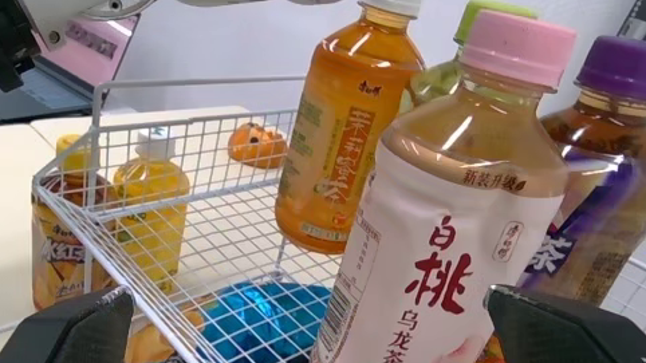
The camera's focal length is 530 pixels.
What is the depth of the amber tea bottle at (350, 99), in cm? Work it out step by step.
Real size ≈ 14.0 cm
Endpoints: (290, 238), (389, 11)
Size in pixels = √((389 − 290)² + (238 − 11)²) = 248 px
Distance from the camera = focal length × real size ÷ size in pixels = 530 × 14.0 ÷ 248 = 29.9 cm
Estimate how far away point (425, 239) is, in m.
0.17
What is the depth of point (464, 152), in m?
0.16
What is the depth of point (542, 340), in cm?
8.6
